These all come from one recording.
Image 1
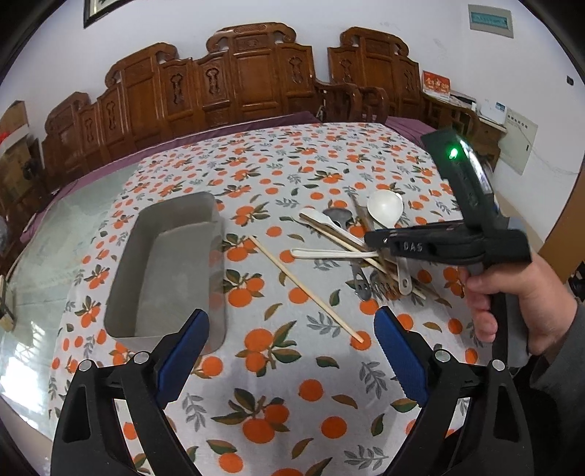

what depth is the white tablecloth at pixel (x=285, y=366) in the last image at About 186mm
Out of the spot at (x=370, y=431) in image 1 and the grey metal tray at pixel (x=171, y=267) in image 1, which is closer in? The spot at (x=370, y=431) in image 1
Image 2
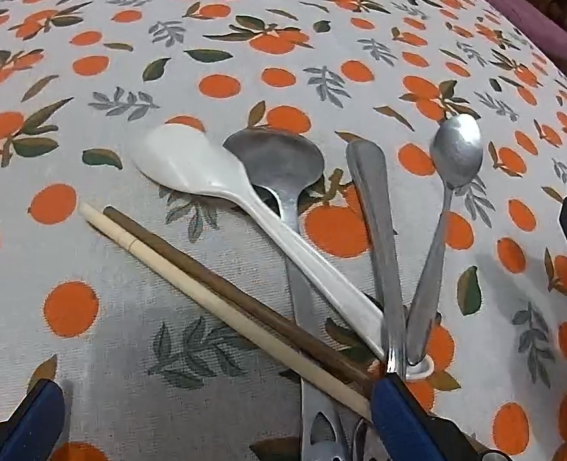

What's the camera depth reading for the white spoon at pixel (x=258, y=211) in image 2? About 143mm
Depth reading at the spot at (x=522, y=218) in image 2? About 191mm
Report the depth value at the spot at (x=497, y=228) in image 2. About 182mm
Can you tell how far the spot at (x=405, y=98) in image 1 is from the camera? About 1156mm
